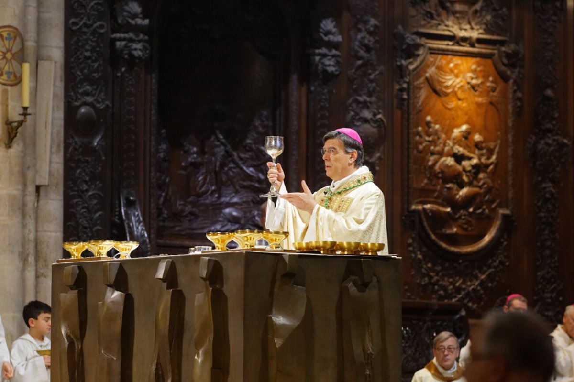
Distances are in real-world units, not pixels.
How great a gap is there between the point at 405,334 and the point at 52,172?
11.4 feet

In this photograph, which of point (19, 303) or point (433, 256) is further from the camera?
point (433, 256)

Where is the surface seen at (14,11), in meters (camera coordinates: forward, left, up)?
(16.59, 2.20, 1.45)

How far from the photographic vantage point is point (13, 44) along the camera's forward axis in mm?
16609

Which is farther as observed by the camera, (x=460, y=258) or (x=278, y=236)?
(x=460, y=258)

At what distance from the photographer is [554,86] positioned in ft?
68.7

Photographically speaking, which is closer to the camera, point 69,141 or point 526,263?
point 69,141

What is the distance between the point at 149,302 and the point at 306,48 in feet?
33.5

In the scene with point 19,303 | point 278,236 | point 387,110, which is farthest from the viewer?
point 387,110

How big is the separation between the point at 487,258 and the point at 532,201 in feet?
2.81

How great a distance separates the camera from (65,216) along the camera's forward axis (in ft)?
57.2

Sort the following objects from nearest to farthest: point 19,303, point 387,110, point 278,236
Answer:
point 278,236
point 19,303
point 387,110

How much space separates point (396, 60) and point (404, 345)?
3064 millimetres

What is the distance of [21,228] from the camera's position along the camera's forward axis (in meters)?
16.6

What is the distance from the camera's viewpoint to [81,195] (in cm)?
1745

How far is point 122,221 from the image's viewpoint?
681 inches

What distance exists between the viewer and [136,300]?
30.7 feet

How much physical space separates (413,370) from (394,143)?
256 cm

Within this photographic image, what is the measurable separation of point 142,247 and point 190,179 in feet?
6.85

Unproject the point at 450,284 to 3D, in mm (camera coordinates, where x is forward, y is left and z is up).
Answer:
(20062, -1599, -910)

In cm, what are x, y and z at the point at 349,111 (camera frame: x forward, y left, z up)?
(1925, -59, 74)

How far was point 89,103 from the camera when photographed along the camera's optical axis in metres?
17.5

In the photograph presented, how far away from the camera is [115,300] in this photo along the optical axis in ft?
30.8
